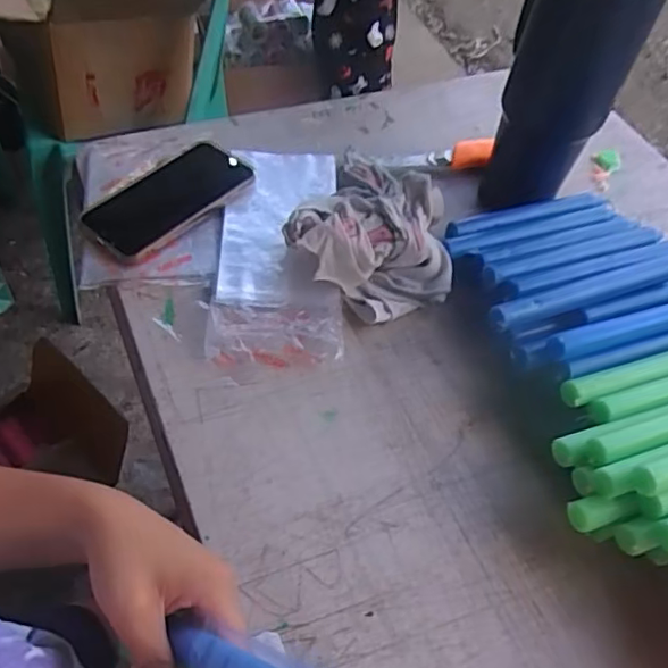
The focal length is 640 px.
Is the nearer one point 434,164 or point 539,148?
point 539,148

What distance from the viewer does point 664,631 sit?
403 mm

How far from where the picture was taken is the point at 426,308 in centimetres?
55.2

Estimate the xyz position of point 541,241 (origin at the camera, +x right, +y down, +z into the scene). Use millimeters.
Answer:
(172, -72, 585)

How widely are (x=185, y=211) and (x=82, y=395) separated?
0.554m

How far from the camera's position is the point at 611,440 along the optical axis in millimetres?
424

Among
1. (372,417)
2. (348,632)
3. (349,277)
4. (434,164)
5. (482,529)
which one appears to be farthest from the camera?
(434,164)

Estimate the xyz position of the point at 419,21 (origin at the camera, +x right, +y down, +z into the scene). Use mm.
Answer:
(287, -1101, 2542)

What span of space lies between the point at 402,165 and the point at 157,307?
0.986 ft

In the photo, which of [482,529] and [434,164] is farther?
[434,164]

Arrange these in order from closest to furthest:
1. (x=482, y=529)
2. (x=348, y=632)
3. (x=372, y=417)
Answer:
(x=348, y=632)
(x=482, y=529)
(x=372, y=417)

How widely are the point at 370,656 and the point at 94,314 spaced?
1.216m

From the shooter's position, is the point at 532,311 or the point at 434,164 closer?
the point at 532,311

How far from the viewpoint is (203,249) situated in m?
0.566

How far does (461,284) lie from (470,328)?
40 mm

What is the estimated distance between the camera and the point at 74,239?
1.520 metres

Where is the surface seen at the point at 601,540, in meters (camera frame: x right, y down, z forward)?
(0.176, 0.141, 0.434)

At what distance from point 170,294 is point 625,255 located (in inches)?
14.65

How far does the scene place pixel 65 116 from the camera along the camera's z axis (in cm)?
115.7

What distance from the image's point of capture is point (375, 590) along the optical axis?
39.5 centimetres

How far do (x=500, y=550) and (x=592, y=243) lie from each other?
0.282m

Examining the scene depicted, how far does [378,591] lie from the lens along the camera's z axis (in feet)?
1.295

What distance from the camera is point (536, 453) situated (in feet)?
1.567
